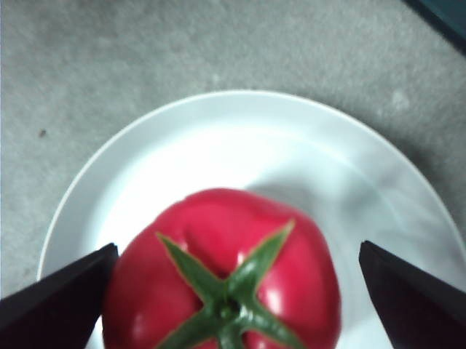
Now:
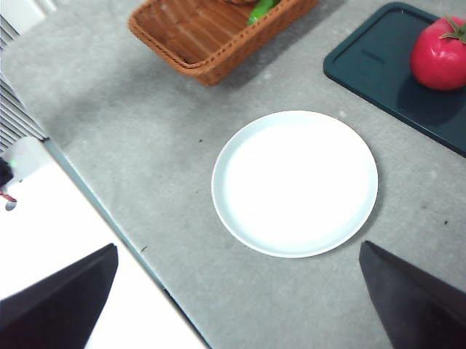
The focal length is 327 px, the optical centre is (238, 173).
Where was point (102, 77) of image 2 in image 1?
out of view
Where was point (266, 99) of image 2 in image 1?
[201, 29]
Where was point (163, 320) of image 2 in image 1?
out of view
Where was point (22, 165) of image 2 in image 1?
out of view
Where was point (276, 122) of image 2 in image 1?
[213, 114]
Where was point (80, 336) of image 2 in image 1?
on the gripper
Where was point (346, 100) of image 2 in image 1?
[415, 55]
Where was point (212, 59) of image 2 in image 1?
out of view
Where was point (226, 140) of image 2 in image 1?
[99, 142]
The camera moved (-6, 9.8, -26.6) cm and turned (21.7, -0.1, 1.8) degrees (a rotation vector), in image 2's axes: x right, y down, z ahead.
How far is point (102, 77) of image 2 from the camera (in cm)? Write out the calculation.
Same point in image 1: out of view, so can't triangulate
Depth ≈ 55.5 cm
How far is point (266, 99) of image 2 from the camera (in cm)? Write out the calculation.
Same point in image 1: (201, 29)
Lens distortion: small
Without the rotation = (201, 29) rotated by (-21.7, 0.1, -1.8) degrees = (202, 162)
Shift in x = 202 - 266 = -64 px
Pixels from centre = 202 - 238 = -36 px
Depth = (focal length · move right - pixels from centre · move ahead) / shift = (327 · (-6) - (-36) · (-26.6)) / (-64) = (-1962 - 957.6) / (-64) = -2919.6 / (-64) = 45.6 cm
